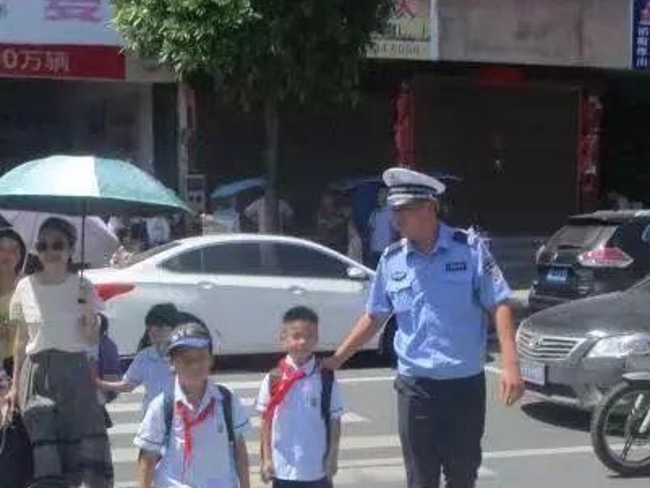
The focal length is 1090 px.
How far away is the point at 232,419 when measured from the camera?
4.46 m

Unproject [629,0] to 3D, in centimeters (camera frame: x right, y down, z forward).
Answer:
(563, -449, 2049)

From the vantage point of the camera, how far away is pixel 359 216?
17.3m

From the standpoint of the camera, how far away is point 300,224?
20019mm

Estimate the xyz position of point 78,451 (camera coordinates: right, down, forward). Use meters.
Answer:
(-1.22, 1.03, 5.32)

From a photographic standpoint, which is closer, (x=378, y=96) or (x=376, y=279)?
(x=376, y=279)

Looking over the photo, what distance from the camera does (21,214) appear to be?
11.9 m

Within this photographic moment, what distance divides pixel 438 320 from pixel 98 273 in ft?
21.4

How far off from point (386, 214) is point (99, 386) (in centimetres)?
985

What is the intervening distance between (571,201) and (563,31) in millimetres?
3808

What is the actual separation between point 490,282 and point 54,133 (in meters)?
14.9

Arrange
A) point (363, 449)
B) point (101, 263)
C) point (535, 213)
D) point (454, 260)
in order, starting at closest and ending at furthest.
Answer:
point (454, 260) → point (363, 449) → point (101, 263) → point (535, 213)

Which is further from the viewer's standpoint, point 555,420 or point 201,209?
point 201,209

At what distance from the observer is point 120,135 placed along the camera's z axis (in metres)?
18.8

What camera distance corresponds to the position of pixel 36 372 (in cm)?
532

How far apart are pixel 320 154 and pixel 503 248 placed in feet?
13.5

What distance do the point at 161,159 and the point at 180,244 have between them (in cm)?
785

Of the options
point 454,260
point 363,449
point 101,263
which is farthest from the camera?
point 101,263

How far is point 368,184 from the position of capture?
17328 millimetres

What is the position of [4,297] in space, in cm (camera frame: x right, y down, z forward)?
(-188, 31, 630)

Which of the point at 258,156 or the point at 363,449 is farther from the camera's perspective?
the point at 258,156

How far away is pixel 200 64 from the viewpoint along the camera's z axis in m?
13.7

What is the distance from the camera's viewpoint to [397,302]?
5025 millimetres
